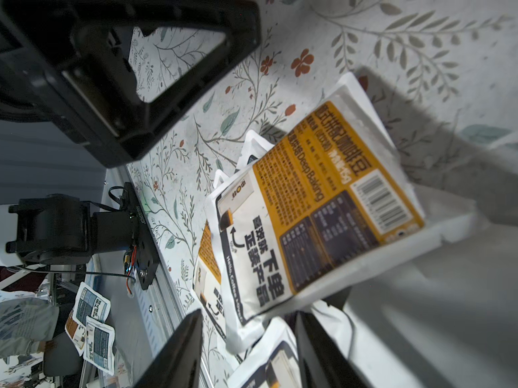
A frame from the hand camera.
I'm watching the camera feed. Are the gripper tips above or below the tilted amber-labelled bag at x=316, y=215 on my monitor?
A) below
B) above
A
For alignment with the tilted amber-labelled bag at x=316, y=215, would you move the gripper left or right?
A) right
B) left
A
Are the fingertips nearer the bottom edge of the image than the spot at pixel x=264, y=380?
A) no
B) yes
A
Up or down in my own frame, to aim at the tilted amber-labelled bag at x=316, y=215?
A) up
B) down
A
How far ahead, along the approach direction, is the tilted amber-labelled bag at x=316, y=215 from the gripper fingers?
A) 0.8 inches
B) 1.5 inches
A
